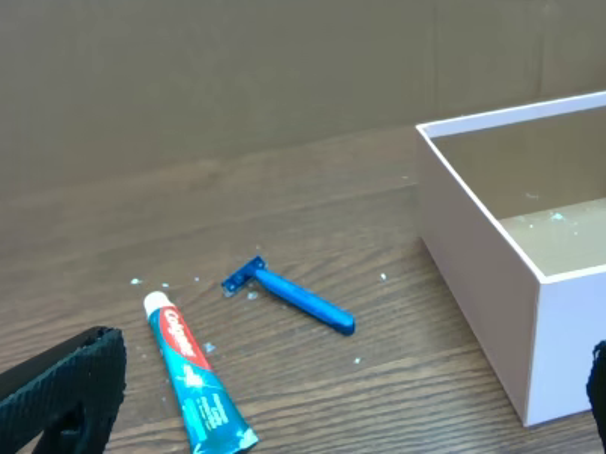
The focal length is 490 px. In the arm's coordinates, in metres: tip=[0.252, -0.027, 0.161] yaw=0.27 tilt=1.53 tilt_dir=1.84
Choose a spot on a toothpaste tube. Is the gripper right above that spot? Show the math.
Toothpaste tube: pixel (220, 432)
Spot straight below the gripper: below the picture
Error right in the picture ~ -0.089 m
Error up in the picture ~ 0.100 m
Picture right, in the arm's axes = (cos(yaw), sin(yaw)) = (cos(0.27), sin(0.27)) = (0.964, 0.267)
Picture up, in the arm's axes = (-sin(yaw), cos(yaw)) = (-0.267, 0.964)
Move = error right * picture right + error up * picture up = -0.089 * (0.964, 0.267) + 0.100 * (-0.267, 0.964) = (-0.112, 0.073) m
Goal = tip + move = (0.252, -0.027) + (-0.112, 0.073) = (0.140, 0.046) m
Length of the move = sqrt((-0.112)**2 + 0.073**2) = 0.134 m
Lined up (within 0.02 m)? 0.134 >= 0.02, so no
